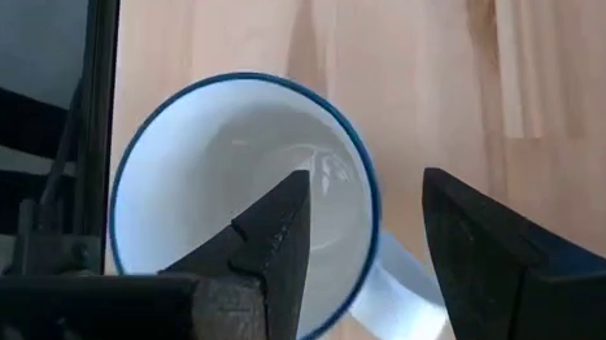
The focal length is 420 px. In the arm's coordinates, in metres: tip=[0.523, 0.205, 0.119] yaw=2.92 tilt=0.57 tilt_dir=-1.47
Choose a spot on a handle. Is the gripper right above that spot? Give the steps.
Handle: at (405, 271)
Going straight down, the gripper lands at: (373, 186)
Offset right in the image ≈ 0.008 m
Offset up in the image ≈ -0.026 m
Image right, in the arm's axes = (cos(yaw), sin(yaw)) = (cos(2.92), sin(2.92)) = (-0.976, 0.220)
Image up, in the arm's axes = (-sin(yaw), cos(yaw)) = (-0.220, -0.976)
Move = offset right * image right + offset up * image up = 0.008 * (-0.976, 0.220) + (-0.026) * (-0.220, -0.976) = (-0.002, 0.027) m
Goal = tip + move = (0.523, 0.205) + (-0.002, 0.027) = (0.521, 0.232) m
Distance to move = sqrt((-0.002)^2 + 0.027^2) = 0.027 m
Lined up (within 0.02 m)? 0.027 >= 0.02, so no
